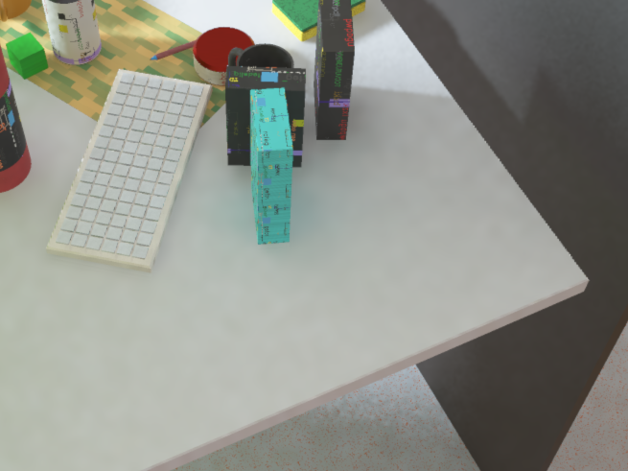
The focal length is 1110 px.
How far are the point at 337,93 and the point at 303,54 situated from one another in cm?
18.3

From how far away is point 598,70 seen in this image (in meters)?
1.326

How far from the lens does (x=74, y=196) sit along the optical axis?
1.368 meters

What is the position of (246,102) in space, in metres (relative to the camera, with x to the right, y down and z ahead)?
(-0.080, -0.159, 1.327)

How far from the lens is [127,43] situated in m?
1.542

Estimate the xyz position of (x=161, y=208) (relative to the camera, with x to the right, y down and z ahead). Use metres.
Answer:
(-0.188, -0.033, 1.364)

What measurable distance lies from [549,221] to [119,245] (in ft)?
2.011

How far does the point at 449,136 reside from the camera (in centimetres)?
147.0

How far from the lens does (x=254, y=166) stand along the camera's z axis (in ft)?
4.254

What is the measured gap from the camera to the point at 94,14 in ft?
4.822

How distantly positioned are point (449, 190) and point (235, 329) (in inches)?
13.32

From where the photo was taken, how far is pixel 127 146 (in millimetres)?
1416

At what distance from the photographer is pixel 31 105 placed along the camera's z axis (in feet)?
4.828

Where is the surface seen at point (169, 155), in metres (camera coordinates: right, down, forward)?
(-0.184, -0.101, 1.410)

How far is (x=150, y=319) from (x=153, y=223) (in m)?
0.128

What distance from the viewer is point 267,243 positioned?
4.455ft
